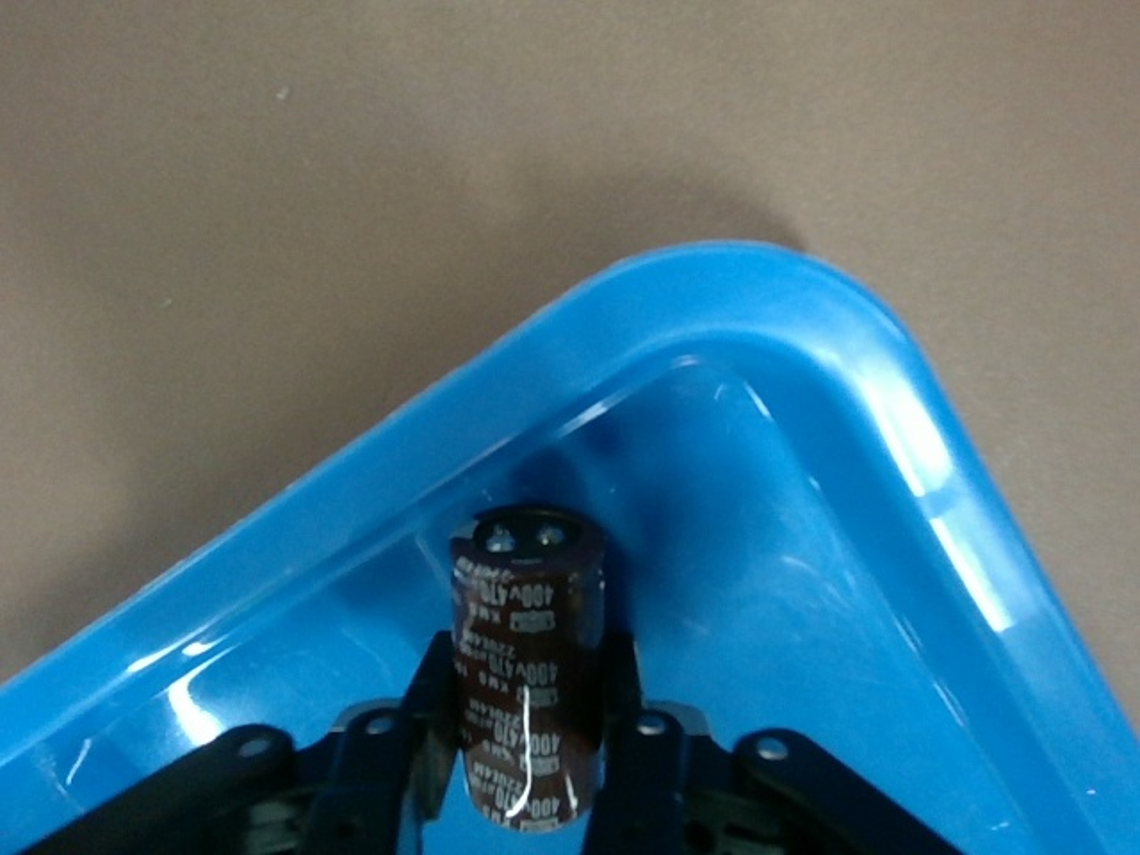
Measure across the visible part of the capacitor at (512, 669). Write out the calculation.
Real size ≈ 2.8 cm
Opposite edges: (456, 669), (599, 669)
Size in pixels = 599 - 456 = 143 px
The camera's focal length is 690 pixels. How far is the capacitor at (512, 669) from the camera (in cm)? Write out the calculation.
Distance from the camera = focal length * real size / size in pixels = 690 * 2.8 / 143 = 13.5 cm
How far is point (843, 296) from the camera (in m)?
0.10
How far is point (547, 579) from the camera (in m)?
0.12
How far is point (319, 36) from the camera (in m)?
0.13
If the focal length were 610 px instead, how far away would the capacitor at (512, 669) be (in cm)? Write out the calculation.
Distance from the camera = focal length * real size / size in pixels = 610 * 2.8 / 143 = 11.9 cm
